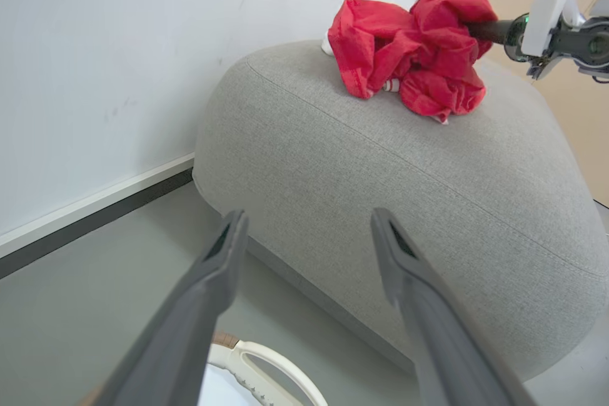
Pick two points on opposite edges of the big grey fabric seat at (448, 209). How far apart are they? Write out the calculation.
Real span ≈ 54.8 cm
Opposite edges: (194, 162), (606, 239)
Apparent span = √((606 − 194)² + (239 − 162)²) = 419 px
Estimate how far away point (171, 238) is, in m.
0.55
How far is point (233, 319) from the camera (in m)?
0.48
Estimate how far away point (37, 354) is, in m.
0.36
